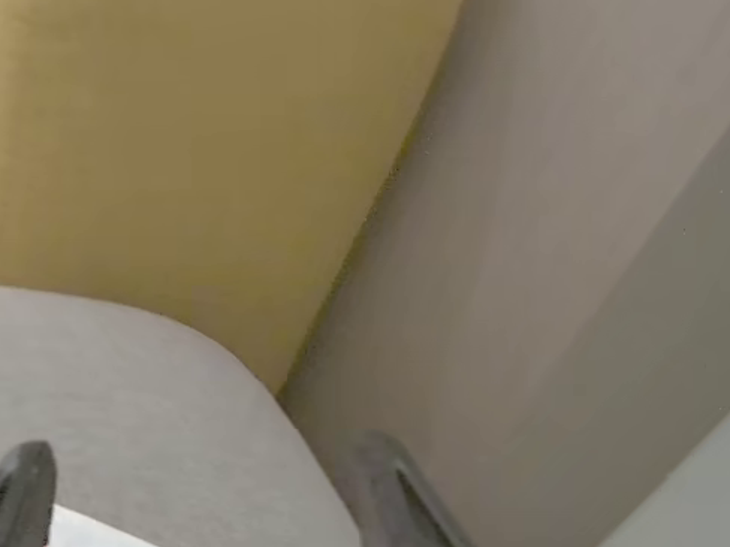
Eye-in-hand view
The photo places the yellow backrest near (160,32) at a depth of 43.2 centimeters.
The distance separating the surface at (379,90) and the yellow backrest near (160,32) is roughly 15.8 centimeters.
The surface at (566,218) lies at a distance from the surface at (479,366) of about 11.1 centimeters.
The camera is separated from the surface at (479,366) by 54.0 centimeters.
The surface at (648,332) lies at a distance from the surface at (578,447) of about 10.3 centimeters.
